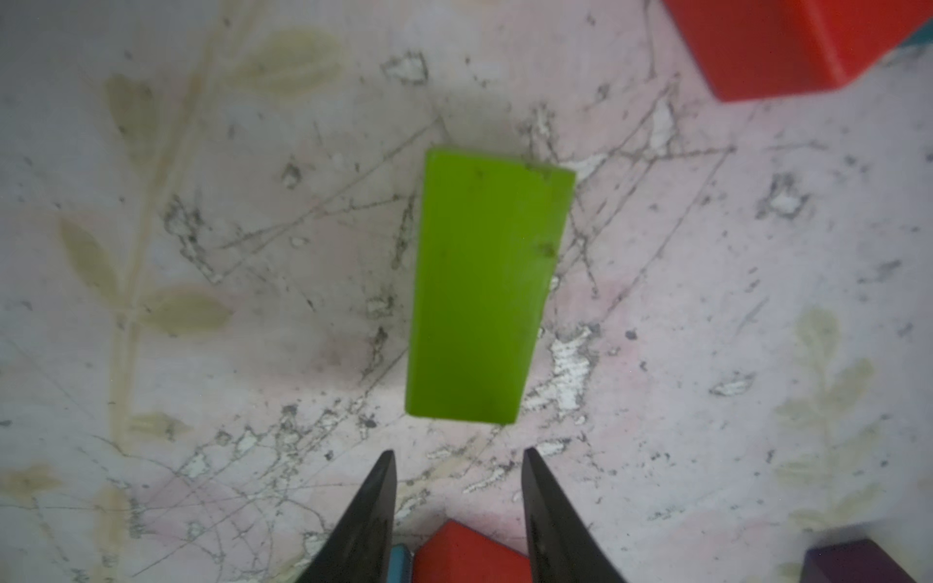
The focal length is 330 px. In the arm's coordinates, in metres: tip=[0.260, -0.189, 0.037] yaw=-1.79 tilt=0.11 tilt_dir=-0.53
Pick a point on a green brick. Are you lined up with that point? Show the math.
Green brick: at (484, 288)
Where the gripper would land: (458, 405)
Gap right in the picture ≈ 0.005 m
Gap up in the picture ≈ 0.054 m
Picture right, in the arm's axes = (cos(yaw), sin(yaw)) = (cos(-1.79), sin(-1.79)) = (-0.217, -0.976)
Picture up, in the arm's axes = (-sin(yaw), cos(yaw)) = (0.976, -0.217)
Move = gap right · picture right + gap up · picture up = 0.005 · (-0.217, -0.976) + 0.054 · (0.976, -0.217) = (0.052, -0.017) m
New position = tip + move = (0.260, -0.189) + (0.052, -0.017) = (0.312, -0.206) m
Distance to move = √(0.052² + (-0.017)²) = 0.055 m
Lined up (within 0.02 m)? 0.055 ≥ 0.02, so no
